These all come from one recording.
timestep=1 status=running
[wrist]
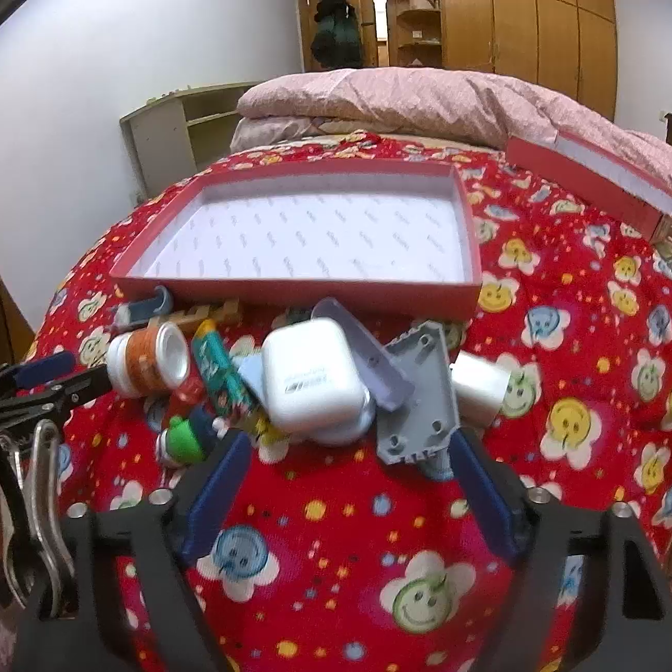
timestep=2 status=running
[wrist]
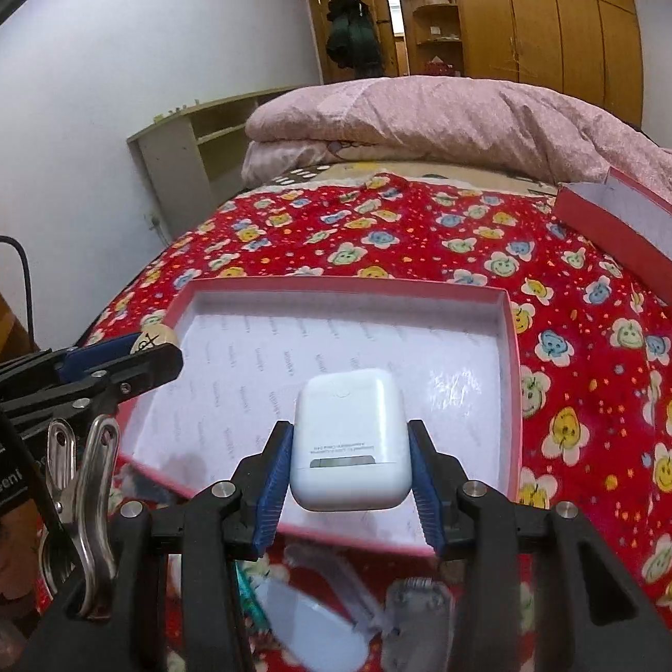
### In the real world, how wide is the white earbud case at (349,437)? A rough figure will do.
4 centimetres

